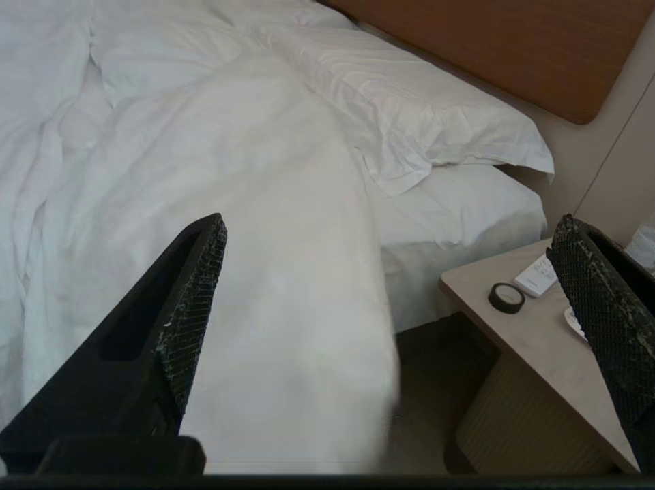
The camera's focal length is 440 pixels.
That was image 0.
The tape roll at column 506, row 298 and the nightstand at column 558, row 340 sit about 11 cm from each other.
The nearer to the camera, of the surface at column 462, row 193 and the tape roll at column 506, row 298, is the tape roll at column 506, row 298.
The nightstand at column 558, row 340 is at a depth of 69 cm.
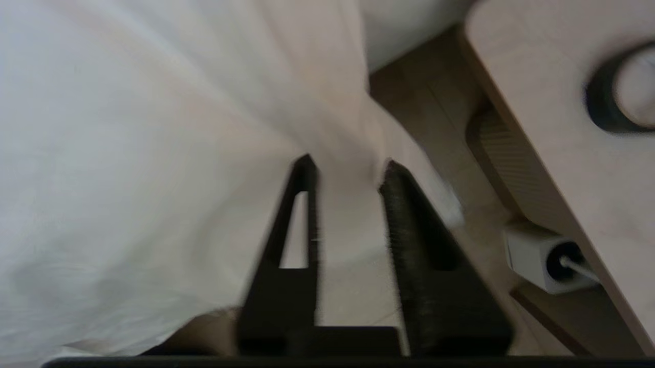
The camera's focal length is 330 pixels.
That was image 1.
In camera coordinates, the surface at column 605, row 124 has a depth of 24 cm.
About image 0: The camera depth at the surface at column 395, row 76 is 101 cm.
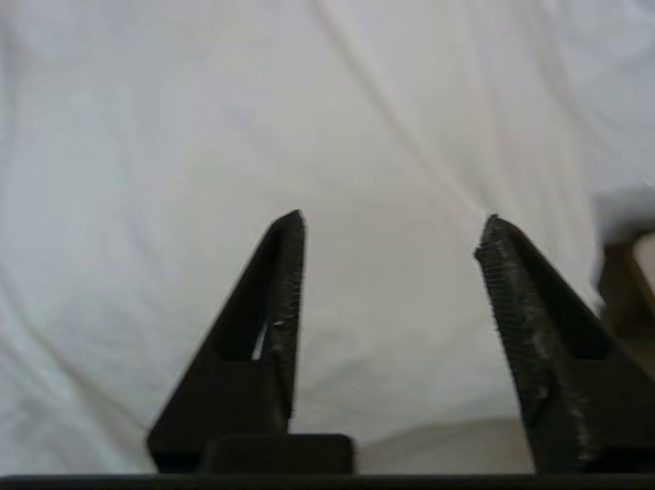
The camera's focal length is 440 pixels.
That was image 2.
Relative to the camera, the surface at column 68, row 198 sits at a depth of 32 cm.
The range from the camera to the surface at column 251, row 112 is 33 cm.
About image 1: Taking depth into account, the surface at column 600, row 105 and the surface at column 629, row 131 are 3 cm apart.
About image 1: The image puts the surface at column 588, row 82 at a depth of 24 cm.
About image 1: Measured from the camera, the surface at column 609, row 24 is 23 cm away.
